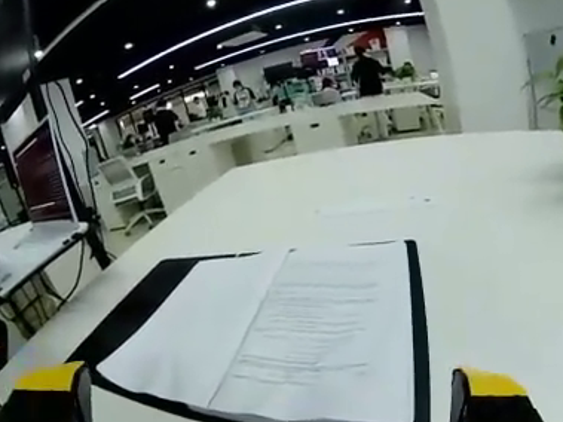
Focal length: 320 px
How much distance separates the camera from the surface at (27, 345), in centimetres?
Around 42.4 centimetres.

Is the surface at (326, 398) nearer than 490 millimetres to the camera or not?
yes

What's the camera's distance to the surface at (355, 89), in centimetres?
I'd say 449.0 centimetres.

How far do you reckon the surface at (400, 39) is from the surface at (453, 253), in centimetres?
Estimated: 700.0 centimetres.

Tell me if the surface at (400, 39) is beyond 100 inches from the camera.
yes

